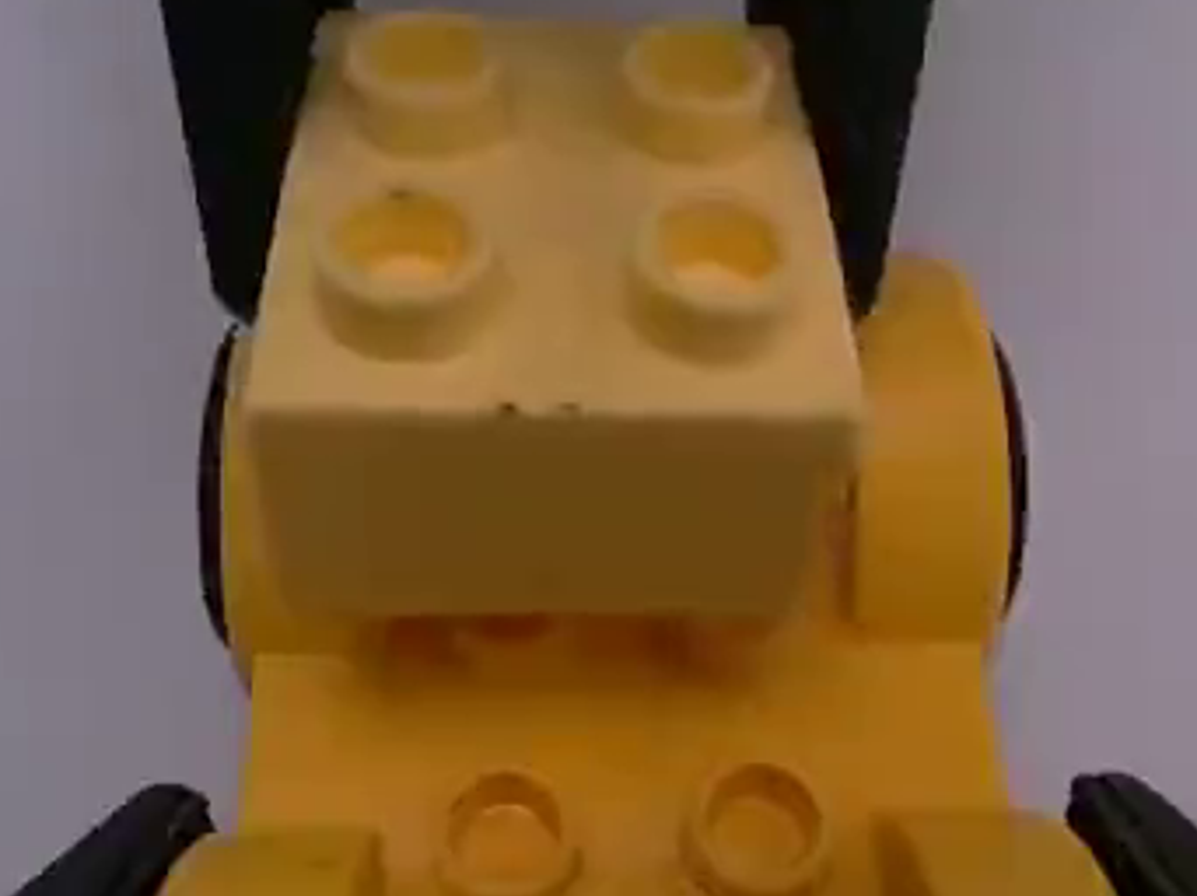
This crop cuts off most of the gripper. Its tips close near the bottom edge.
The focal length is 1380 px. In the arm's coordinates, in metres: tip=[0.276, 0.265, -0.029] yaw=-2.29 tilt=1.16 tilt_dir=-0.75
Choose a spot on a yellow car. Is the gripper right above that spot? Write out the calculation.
Yellow car: pixel (628, 722)
Spot straight below the gripper: (658, 862)
Error right in the image ≈ -0.003 m
Error up in the image ≈ 0.004 m
Image right, in the arm's axes = (cos(yaw), sin(yaw)) = (cos(-2.29), sin(-2.29)) = (-0.659, -0.752)
Image up, in the arm's axes = (-sin(yaw), cos(yaw)) = (0.752, -0.659)
Move = error right · image right + error up · image up = -0.003 · (-0.659, -0.752) + 0.004 · (0.752, -0.659) = (0.005, 0.000) m
New position = tip + move = (0.276, 0.265) + (0.005, 0.000) = (0.281, 0.265) m
Length of the move = √(0.005² + 0.000²) = 0.005 m
Lined up (within 0.02 m)? 0.005 < 0.02, so yes
